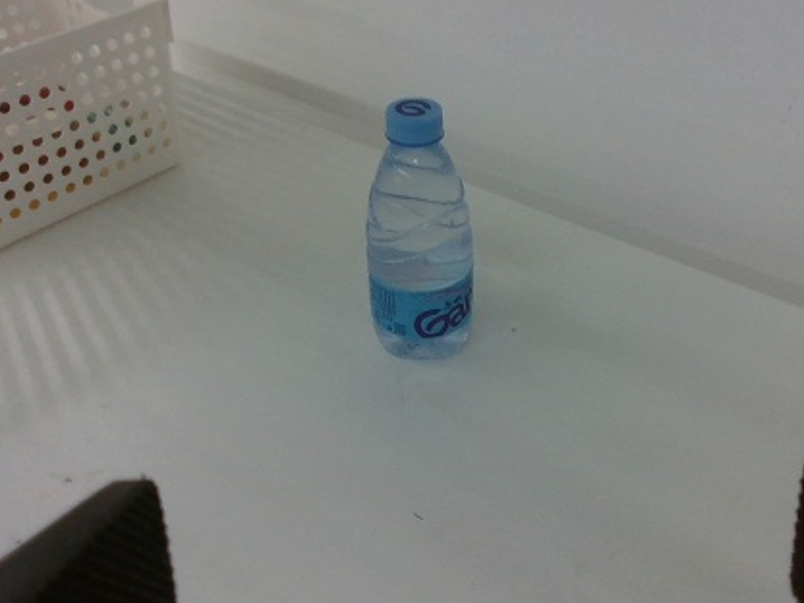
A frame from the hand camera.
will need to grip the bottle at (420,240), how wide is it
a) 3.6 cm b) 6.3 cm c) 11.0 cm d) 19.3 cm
b)
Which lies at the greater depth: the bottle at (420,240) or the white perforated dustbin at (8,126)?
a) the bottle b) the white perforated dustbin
b)
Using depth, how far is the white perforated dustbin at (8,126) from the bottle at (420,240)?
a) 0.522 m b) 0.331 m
b)
